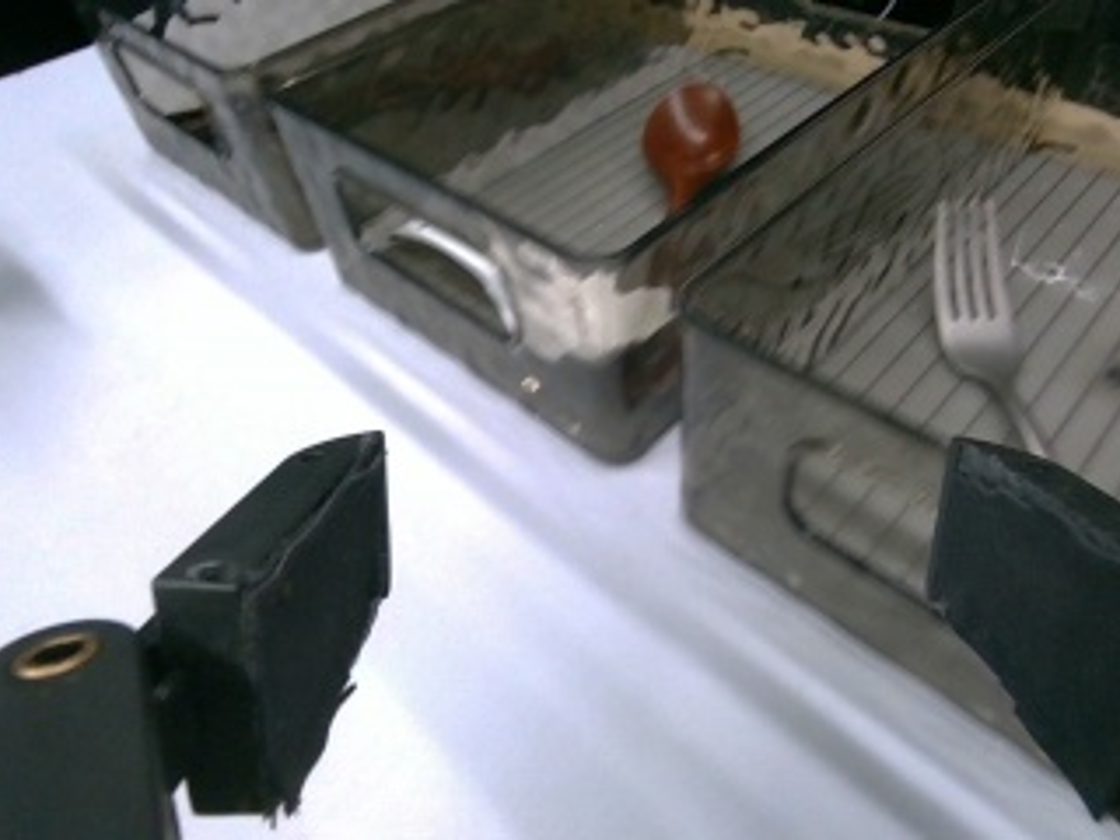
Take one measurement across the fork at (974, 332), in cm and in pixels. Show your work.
Actual size ≈ 2.6 cm
Endpoints: (938, 341), (1014, 324)
Size in pixels = √((1014 - 938)² + (341 - 324)²) = 78 px
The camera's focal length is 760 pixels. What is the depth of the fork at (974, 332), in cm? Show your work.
Depth = focal length × actual size / size in pixels = 760 × 2.6 / 78 = 25.3 cm
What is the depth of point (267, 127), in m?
0.272
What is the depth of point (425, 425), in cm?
24.3
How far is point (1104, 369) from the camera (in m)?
0.236
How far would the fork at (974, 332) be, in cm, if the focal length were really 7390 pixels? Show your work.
Depth = focal length × actual size / size in pixels = 7390 × 2.6 / 78 = 246.3 cm
